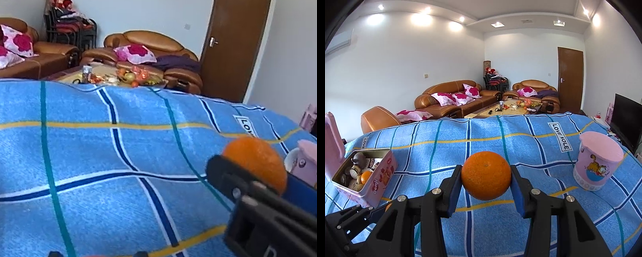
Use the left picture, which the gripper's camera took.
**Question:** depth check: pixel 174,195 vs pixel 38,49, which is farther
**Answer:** pixel 38,49

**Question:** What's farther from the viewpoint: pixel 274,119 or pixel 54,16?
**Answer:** pixel 54,16

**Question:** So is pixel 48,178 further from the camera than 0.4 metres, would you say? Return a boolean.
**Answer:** false

